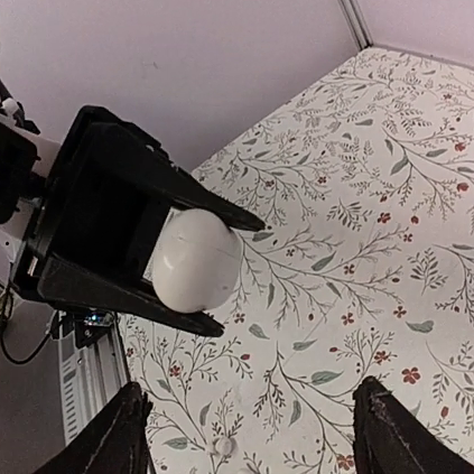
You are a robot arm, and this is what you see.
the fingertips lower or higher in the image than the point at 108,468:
higher
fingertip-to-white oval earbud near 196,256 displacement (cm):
1.8 left, 1.4 up and 4.9 forward
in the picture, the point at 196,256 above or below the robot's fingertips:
above
